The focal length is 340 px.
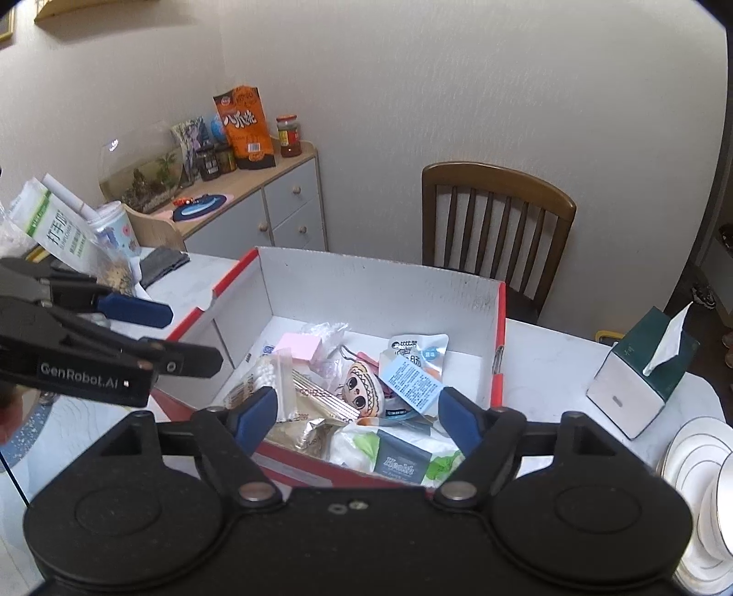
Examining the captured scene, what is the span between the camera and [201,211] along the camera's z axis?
69.9 cm

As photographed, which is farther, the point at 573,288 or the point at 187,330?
the point at 573,288

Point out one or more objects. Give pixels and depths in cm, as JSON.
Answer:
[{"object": "green-and-white Health packet", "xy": [398, 454], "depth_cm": 24.8}, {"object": "doll-face keychain", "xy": [362, 387], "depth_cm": 29.2}, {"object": "tissue box", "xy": [641, 380], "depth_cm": 24.4}, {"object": "light blue box", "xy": [412, 383], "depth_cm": 29.4}]

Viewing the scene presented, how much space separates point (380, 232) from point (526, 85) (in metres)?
0.691

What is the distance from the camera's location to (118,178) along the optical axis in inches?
25.20

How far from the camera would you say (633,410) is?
25.7 centimetres

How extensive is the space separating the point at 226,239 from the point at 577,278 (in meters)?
1.048

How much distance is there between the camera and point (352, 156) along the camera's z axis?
3.321 ft

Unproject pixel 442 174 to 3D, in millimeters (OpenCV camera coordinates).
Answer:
(241, -400, 908)

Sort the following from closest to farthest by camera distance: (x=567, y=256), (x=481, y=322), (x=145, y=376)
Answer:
(x=145, y=376)
(x=481, y=322)
(x=567, y=256)

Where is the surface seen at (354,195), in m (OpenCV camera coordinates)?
(-0.014, -0.395, 1.106)

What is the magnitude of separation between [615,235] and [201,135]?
1.343m

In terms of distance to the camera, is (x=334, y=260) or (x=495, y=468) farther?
(x=334, y=260)

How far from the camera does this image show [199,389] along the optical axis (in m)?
0.323

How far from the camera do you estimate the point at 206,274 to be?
21.53 inches

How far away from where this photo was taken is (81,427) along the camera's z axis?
313mm

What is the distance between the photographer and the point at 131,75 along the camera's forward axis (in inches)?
23.84

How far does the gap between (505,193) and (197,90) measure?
1021 millimetres
